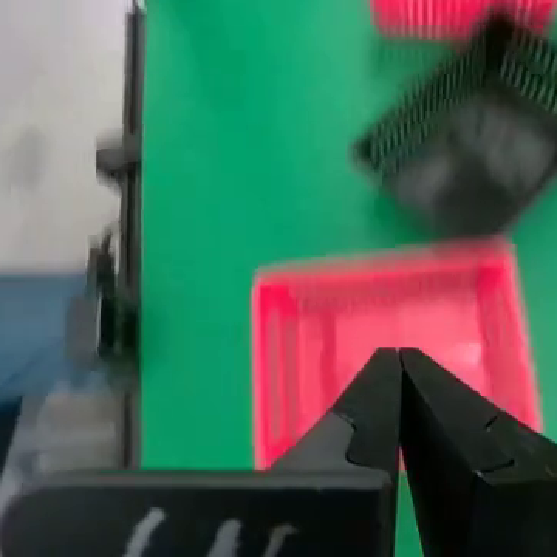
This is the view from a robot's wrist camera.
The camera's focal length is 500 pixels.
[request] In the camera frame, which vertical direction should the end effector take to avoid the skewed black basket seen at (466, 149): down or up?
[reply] Down.
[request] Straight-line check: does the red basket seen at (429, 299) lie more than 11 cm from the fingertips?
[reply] Yes.
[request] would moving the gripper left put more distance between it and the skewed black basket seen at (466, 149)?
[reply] Yes.
